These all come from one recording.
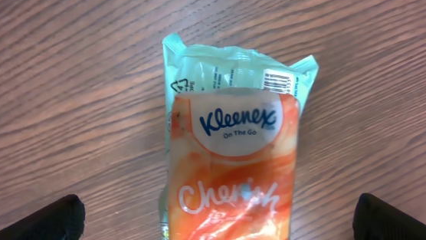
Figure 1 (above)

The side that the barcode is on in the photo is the right.
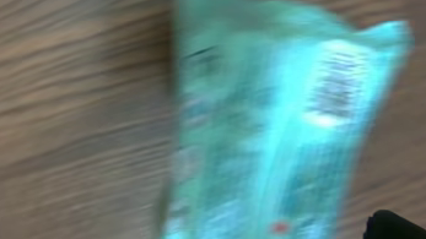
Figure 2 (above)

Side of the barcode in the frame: right.
